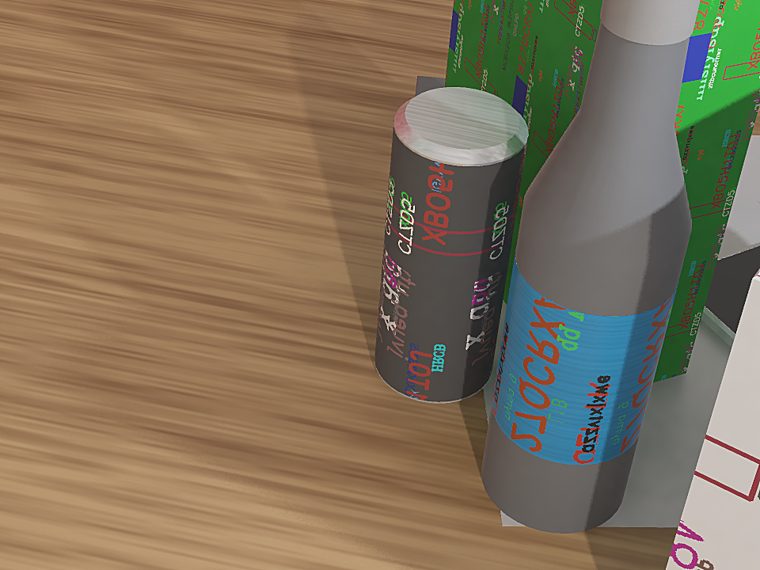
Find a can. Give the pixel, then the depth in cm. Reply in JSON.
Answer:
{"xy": [447, 241], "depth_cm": 55.2}

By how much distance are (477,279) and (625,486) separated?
103mm

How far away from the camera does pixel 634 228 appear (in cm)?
47.0

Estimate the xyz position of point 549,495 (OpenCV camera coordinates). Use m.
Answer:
(0.067, 0.083, 0.548)

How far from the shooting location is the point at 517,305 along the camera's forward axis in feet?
1.677

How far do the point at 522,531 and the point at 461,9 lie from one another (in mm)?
241

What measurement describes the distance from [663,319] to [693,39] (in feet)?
0.338

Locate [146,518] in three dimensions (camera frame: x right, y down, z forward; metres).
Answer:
(-0.092, 0.092, 0.554)

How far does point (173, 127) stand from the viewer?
2.530ft

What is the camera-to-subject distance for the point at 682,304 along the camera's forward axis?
0.606 m

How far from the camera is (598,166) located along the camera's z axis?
1.524ft

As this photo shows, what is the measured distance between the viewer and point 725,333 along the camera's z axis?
65.5cm

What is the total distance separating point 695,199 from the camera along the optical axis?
56.6 cm

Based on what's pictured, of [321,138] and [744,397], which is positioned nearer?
[744,397]

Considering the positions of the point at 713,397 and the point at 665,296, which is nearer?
the point at 665,296

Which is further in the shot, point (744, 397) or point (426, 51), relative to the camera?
point (426, 51)

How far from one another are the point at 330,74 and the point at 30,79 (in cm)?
17.3

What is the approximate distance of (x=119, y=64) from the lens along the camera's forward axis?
32.22 inches
